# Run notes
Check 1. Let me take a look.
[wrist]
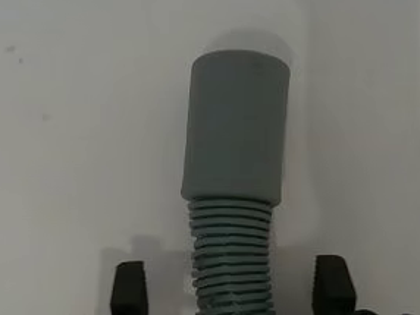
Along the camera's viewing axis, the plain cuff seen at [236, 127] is 14.0 cm out.
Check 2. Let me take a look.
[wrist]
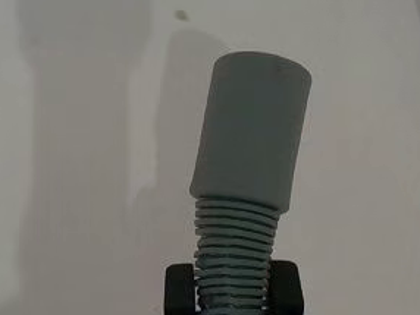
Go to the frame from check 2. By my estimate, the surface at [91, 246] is 20.0 cm from the camera.
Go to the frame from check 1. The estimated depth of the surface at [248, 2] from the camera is 16.9 cm.
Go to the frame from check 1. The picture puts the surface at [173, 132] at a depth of 16.7 cm.
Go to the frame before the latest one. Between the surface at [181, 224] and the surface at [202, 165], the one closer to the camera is the surface at [202, 165].
